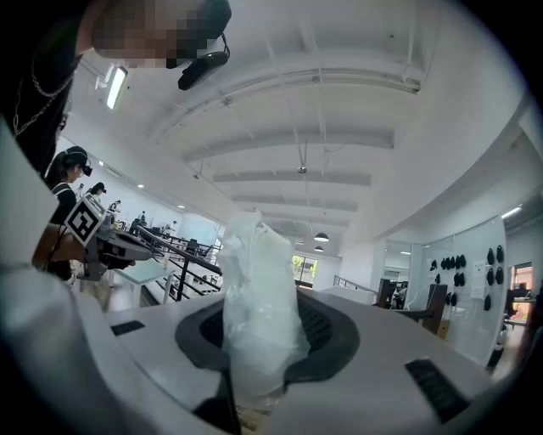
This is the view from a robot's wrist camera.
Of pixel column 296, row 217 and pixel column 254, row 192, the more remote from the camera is pixel column 296, row 217.
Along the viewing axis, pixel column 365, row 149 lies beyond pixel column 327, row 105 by 0.56 metres.
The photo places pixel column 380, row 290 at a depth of 1.71 metres.
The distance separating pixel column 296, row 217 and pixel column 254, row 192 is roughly 2.34 metres.
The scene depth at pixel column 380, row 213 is 2.35 metres.
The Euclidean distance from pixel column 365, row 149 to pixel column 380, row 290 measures 2.77 metres.
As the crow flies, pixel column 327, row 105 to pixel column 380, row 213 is 2.42 metres.
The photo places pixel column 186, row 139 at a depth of 2.81 metres.
